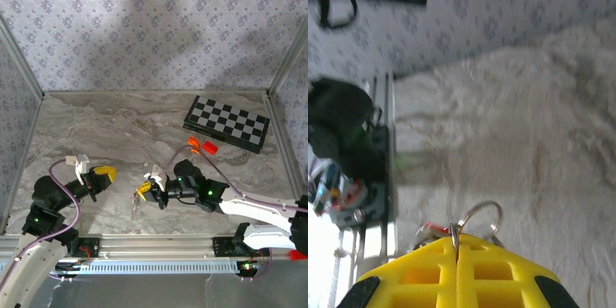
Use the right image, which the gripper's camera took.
### For pixel (558, 207) and pixel (581, 150), whose distance to the camera is larger?
a. pixel (581, 150)
b. pixel (558, 207)
a

### Give me the direct distance from pixel (528, 87) to pixel (501, 95).
a. 1.0 inches
b. 0.5 inches
c. 0.3 inches
d. 2.0 inches
d

### How do pixel (528, 87) and pixel (608, 201) compare, which is closer to the camera?
a. pixel (608, 201)
b. pixel (528, 87)
a

### Let me know whether pixel (482, 60) is farther from the camera than 30 inches.
a. No
b. Yes
a

### What depth would a depth sensor at the camera report for pixel (501, 95)?
a. 17.9 inches
b. 30.2 inches
c. 10.7 inches
d. 50.8 inches
a

### Report the depth value at pixel (439, 293).
a. 2.3 inches
b. 1.5 inches
a

### In the actual world, pixel (482, 60) is how far from pixel (439, 293)?
a. 13.2 inches
b. 22.0 inches
b

### Pixel (558, 207) from pixel (608, 201), distance?
a. 0.3 inches
b. 2.1 inches
c. 0.6 inches
d. 1.1 inches
b

